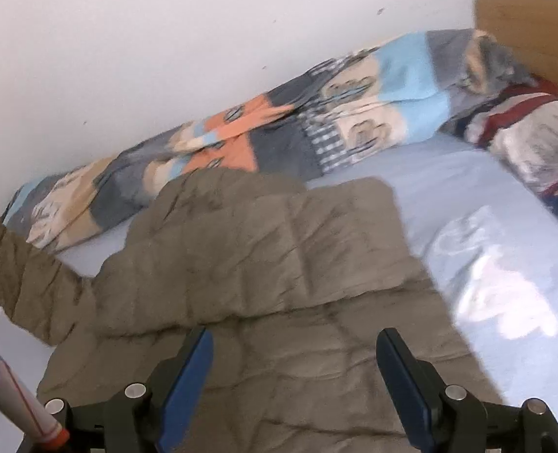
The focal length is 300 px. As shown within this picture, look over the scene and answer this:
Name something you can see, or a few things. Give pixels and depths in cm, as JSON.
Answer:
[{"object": "olive quilted jacket", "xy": [260, 286], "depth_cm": 31.9}, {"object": "light blue bed sheet", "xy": [544, 330], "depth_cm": 20.6}]

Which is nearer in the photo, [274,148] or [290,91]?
[274,148]

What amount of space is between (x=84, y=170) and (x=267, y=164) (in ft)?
2.267

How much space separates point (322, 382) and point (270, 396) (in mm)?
46

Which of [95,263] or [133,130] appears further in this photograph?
[133,130]

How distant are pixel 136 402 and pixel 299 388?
0.188m

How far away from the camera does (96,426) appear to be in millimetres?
57

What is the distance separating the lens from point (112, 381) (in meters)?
0.264

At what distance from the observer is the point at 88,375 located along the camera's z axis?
0.908ft

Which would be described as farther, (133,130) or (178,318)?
(133,130)

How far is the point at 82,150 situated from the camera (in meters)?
1.038

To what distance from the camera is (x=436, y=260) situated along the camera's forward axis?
0.334 metres

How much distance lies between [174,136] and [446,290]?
70.8 centimetres

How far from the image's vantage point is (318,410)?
0.660 feet

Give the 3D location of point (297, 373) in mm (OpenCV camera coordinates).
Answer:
(15, 126, 234)

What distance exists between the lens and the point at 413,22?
2.690 ft

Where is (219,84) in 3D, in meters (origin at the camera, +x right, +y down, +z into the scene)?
(-0.211, -0.505, 0.960)

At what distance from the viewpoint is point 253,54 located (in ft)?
2.973
